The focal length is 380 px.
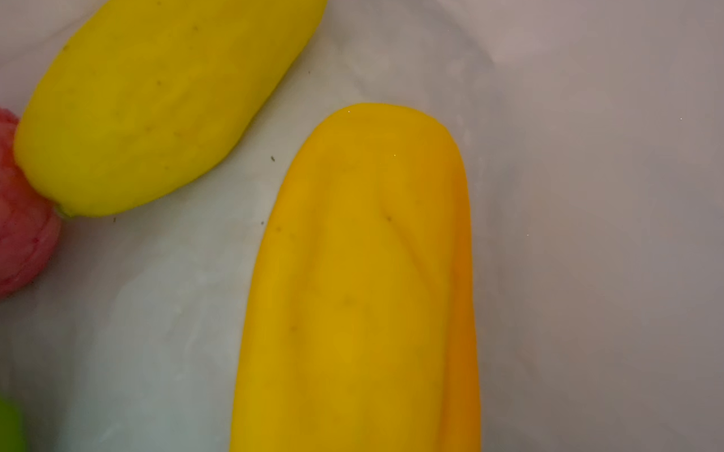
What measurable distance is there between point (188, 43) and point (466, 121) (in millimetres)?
97

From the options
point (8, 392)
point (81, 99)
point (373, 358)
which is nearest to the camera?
point (373, 358)

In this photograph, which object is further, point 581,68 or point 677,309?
point 581,68

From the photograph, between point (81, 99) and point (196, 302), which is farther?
point (196, 302)

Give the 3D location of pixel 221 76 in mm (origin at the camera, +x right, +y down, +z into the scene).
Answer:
(-44, -44, 121)

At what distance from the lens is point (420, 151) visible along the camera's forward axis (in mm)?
90

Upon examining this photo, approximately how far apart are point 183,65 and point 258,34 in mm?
26

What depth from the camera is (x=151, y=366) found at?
126 millimetres

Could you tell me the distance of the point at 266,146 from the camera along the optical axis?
148 millimetres

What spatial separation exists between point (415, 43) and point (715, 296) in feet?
0.43

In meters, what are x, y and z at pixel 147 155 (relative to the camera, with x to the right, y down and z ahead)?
(-0.066, -0.020, 0.116)

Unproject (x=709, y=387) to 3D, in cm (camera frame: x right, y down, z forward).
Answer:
(9.7, 4.2, 10.7)

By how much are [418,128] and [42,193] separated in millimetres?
119

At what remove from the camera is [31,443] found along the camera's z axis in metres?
0.12

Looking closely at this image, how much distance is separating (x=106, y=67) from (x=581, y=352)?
158 mm

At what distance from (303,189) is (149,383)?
3.53 inches

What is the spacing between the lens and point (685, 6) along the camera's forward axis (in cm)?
15.2

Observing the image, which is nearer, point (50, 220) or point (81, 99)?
point (81, 99)

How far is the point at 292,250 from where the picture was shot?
3.08 inches

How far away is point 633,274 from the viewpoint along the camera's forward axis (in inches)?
4.71

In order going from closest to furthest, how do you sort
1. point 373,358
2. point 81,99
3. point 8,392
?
point 373,358 → point 81,99 → point 8,392

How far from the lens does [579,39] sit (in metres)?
0.15

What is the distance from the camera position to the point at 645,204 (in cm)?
12.7
